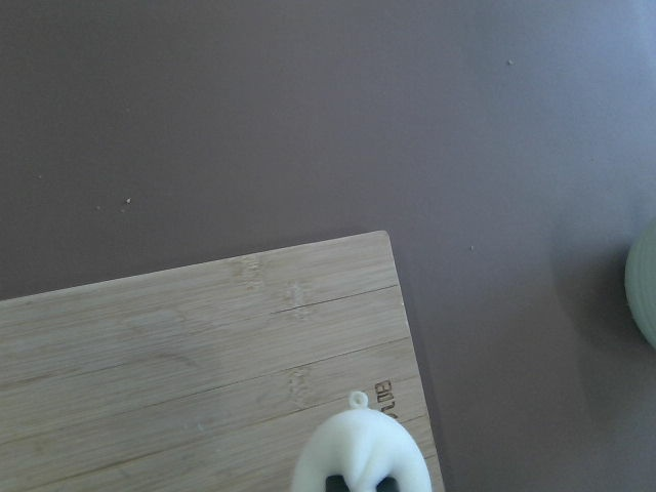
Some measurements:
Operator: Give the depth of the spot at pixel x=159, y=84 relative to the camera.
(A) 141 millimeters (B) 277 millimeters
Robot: B
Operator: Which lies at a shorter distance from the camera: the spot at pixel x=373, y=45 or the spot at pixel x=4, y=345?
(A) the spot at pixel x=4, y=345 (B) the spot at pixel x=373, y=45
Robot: A
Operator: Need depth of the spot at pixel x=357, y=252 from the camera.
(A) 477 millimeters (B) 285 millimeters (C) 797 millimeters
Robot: B
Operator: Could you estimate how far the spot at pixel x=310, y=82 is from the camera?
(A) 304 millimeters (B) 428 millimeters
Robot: A
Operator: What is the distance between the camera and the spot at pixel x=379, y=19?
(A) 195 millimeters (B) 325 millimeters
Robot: B
